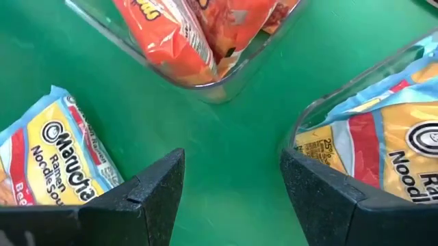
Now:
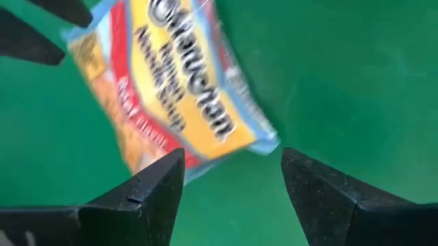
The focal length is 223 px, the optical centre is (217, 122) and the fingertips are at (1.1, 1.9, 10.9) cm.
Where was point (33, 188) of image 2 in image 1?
out of view
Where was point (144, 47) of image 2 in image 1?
[37, 159]
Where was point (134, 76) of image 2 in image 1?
[28, 180]
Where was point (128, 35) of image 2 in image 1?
[25, 152]
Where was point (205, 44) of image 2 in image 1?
[81, 152]
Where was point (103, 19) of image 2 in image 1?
[5, 143]
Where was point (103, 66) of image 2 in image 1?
[4, 176]
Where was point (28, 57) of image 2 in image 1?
out of view
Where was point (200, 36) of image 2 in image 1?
[77, 148]
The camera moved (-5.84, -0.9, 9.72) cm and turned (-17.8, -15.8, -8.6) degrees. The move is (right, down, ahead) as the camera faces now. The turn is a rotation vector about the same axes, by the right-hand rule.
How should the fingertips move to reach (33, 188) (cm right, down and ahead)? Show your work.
Same point in image 1: out of view, so can't triangulate
Depth ≈ 25.1 cm
Right of the camera ≈ -21.0 cm
Down from the camera ≈ 7.5 cm
Offset = (right, down, depth) - fingertips = (-21.0, 7.5, 25.1) - (1.1, 1.9, 10.9) = (-22.1, 5.6, 14.2) cm
Would closing now pinch that exact spot? no
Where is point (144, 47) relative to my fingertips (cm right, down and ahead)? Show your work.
Same point in image 1: (37, 159)
Lens distortion: small, but there's too little parallax to triangulate reliably
Depth ≈ 14.0 cm
Right of the camera = (x - centre x) · depth / focal length = (144 - 217) · 14.0 / 223 = -4.6 cm
Down from the camera = (y - centre y) · depth / focal length = (47 - 122) · 14.0 / 223 = -4.7 cm
Offset = (right, down, depth) - fingertips = (-4.6, -4.7, 14.0) - (1.1, 1.9, 10.9) = (-5.7, -6.6, 3.1) cm
Would closing now pinch that exact spot? no
